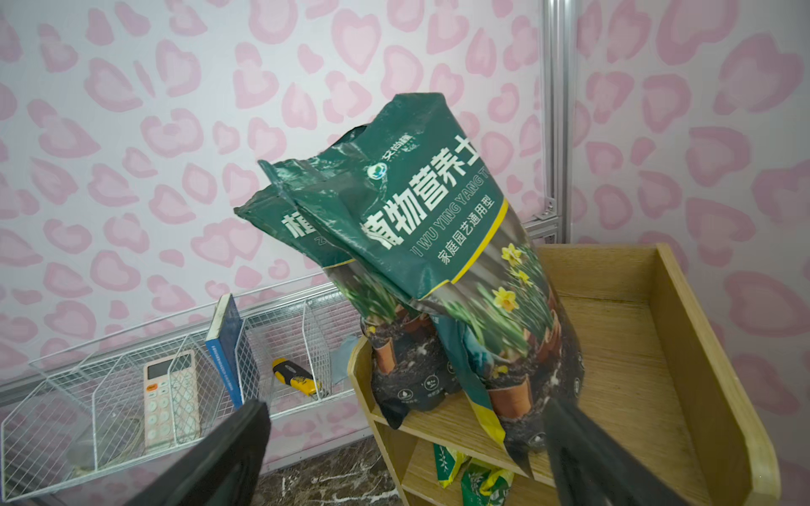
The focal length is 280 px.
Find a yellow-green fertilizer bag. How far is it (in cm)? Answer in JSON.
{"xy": [406, 197], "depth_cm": 24.3}
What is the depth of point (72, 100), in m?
0.393
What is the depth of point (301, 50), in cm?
42.4
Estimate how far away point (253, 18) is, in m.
0.397
